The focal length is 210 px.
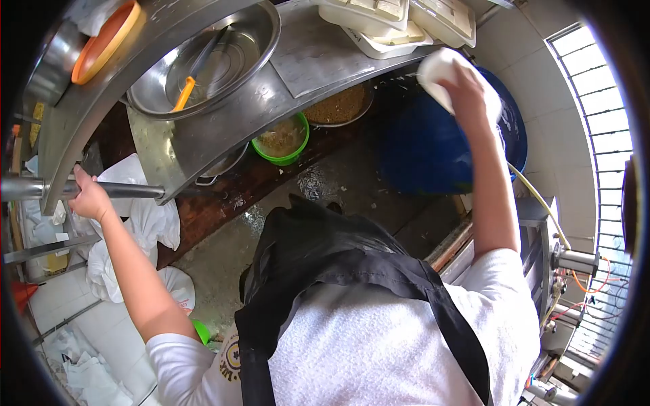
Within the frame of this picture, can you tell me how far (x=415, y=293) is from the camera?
0.595 feet

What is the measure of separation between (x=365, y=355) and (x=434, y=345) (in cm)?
6.4

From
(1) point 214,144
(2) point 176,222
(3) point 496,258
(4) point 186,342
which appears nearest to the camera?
(4) point 186,342

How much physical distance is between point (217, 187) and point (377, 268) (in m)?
1.206

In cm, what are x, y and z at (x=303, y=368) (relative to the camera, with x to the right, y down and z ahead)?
(-1.5, 14.0, 14.1)

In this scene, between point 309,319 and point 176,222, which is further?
point 176,222

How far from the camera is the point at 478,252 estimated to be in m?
0.316

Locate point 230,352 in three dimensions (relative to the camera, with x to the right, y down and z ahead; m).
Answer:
(-0.097, 0.158, 0.169)

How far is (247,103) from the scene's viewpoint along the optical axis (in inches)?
21.85

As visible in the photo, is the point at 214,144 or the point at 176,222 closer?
the point at 214,144

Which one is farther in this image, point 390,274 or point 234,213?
point 234,213

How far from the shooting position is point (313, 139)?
131.9 cm

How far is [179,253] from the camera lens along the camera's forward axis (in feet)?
3.866

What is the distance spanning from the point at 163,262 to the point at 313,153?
4.369 ft

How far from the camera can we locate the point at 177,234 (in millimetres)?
1165

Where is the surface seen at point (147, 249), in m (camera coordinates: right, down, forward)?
(-1.048, 0.257, 0.917)

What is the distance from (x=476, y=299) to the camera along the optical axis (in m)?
0.172

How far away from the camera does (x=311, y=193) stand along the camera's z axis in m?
1.421

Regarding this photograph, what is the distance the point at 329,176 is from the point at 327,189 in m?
0.089

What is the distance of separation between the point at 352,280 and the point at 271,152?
2.975 ft

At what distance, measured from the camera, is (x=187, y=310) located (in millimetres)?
1288

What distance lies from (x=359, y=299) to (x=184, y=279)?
62.90 inches

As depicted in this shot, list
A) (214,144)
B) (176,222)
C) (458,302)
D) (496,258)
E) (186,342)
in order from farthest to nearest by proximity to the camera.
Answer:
(176,222)
(214,144)
(496,258)
(186,342)
(458,302)
